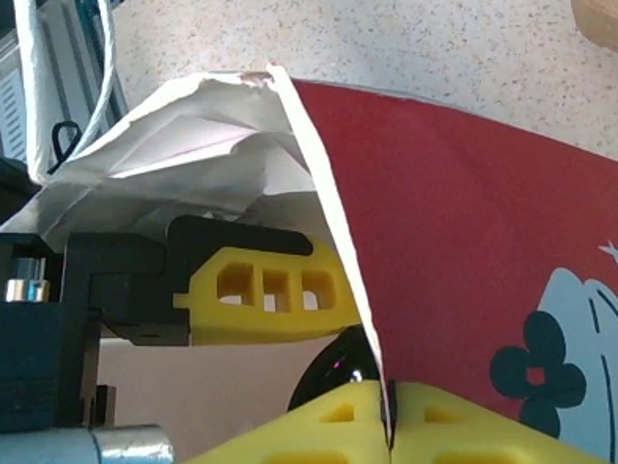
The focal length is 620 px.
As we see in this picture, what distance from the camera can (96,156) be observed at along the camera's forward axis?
0.132 m

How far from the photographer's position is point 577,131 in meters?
0.379

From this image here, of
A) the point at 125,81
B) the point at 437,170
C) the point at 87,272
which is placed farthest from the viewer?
the point at 125,81

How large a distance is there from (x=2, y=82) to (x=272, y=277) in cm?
65.2

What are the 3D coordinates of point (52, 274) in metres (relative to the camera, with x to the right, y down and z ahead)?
(-0.058, 0.009, 0.148)

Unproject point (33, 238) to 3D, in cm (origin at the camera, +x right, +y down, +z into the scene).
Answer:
(-6.1, 0.1, 14.5)

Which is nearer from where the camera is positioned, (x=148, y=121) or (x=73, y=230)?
(x=148, y=121)

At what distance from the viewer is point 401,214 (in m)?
0.105

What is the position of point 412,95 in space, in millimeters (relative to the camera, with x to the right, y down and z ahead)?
(77, -101, 445)

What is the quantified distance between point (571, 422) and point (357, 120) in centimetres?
6.8

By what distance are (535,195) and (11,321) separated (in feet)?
0.345

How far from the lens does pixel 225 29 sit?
1.829 feet

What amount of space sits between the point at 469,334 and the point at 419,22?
40.1 cm

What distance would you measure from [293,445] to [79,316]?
0.069 m

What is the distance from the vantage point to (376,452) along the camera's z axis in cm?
7.0

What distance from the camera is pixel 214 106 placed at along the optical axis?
120 millimetres

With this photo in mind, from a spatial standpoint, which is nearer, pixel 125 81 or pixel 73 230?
pixel 73 230

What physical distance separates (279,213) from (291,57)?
0.375 meters

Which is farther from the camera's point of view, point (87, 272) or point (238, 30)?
point (238, 30)

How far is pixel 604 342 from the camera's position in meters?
0.124

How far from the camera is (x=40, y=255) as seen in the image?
148 mm

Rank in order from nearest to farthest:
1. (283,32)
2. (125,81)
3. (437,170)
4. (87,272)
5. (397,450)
(397,450)
(437,170)
(87,272)
(283,32)
(125,81)

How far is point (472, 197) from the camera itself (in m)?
0.118
